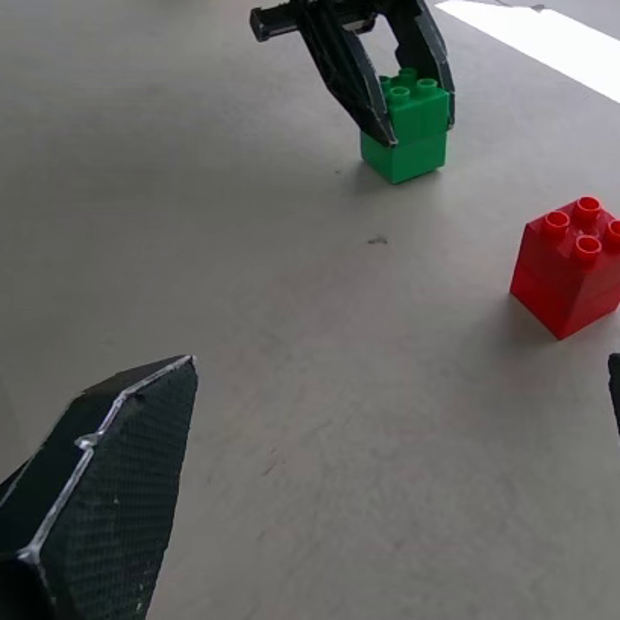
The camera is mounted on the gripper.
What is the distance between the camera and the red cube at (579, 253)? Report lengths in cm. I'd say 20.4 centimetres.
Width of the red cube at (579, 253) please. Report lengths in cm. It measures about 4.7 centimetres.
